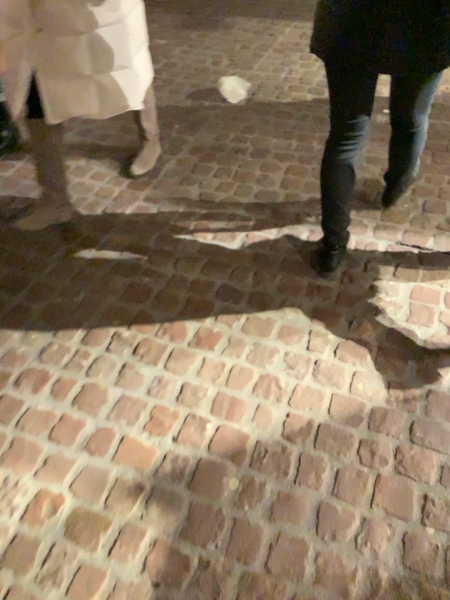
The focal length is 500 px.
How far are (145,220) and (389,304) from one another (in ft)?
3.44

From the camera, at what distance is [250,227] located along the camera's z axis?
2061 mm

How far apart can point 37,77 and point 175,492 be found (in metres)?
1.41

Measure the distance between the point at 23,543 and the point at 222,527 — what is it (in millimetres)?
488

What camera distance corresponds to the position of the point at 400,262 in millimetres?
1866

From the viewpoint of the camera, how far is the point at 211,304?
1.76 m

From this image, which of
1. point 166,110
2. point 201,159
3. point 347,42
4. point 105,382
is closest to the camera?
point 347,42

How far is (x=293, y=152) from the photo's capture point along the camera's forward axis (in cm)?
246

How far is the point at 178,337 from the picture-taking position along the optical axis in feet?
5.45

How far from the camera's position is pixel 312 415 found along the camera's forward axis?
1.43m

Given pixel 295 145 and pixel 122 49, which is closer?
pixel 122 49

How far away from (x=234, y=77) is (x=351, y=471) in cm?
257

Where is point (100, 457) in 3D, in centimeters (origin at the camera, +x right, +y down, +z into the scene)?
(-34, 45, 138)

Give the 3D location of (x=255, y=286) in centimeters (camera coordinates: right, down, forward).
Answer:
(11, -3, 181)

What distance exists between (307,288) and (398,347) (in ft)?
1.23

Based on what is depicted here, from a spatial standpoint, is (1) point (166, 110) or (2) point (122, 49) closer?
(2) point (122, 49)

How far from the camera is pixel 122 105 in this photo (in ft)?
6.04

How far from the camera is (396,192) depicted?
1872 mm

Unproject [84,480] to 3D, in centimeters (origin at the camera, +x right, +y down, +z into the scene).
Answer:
(-37, 49, 133)

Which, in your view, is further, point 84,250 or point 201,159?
point 201,159

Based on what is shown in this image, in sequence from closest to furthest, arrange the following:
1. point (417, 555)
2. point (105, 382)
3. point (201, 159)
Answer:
1. point (417, 555)
2. point (105, 382)
3. point (201, 159)

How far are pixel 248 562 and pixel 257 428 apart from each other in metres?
0.35

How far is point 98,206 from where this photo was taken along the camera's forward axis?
2.20 meters
